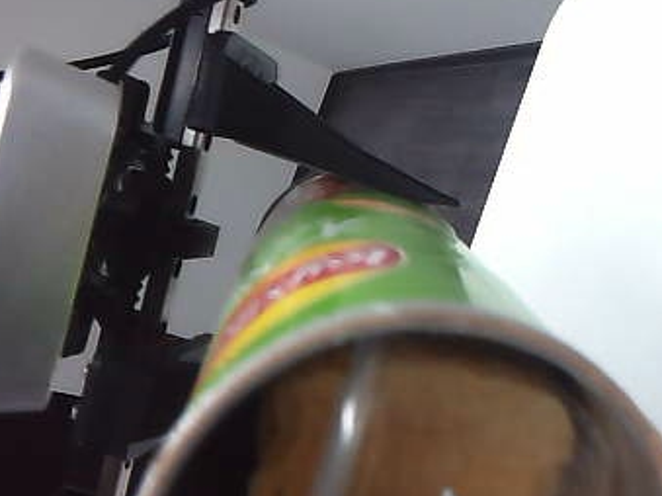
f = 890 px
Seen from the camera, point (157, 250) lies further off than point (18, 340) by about 6.9 centimeters.
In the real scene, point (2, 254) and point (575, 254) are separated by 38.3 centimeters, point to point.
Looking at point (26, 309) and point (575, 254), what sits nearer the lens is point (26, 309).
